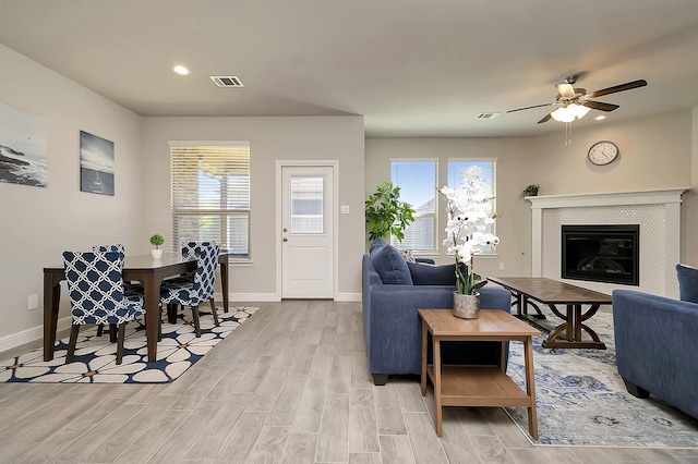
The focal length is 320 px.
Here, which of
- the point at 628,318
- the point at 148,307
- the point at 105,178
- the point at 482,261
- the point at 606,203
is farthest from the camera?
the point at 482,261

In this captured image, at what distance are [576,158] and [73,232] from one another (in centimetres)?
723

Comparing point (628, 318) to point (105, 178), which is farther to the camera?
point (105, 178)

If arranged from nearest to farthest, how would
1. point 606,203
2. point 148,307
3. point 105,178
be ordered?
point 148,307 < point 105,178 < point 606,203

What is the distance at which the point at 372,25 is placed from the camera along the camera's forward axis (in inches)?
99.8

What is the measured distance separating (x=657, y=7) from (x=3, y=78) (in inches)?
212

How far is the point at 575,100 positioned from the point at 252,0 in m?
3.20

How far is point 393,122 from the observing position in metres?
4.96

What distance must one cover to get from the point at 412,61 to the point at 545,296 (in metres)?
2.54

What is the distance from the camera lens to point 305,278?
186 inches

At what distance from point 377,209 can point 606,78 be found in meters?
3.29

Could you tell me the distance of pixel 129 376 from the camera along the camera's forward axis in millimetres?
2318

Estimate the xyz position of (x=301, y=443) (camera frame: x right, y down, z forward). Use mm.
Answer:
(-237, 1058, 1591)

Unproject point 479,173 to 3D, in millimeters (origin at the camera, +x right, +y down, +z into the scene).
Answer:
(730, -327, 1786)

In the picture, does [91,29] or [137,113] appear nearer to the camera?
[91,29]

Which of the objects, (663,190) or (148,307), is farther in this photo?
(663,190)

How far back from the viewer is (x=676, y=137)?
178 inches

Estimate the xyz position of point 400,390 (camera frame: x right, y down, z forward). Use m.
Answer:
(0.35, 1.06, 2.13)

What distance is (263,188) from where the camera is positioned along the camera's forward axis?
470 centimetres

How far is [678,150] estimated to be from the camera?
452cm

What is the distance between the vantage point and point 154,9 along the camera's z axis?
2352mm

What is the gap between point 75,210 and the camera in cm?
356

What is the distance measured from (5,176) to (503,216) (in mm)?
6698
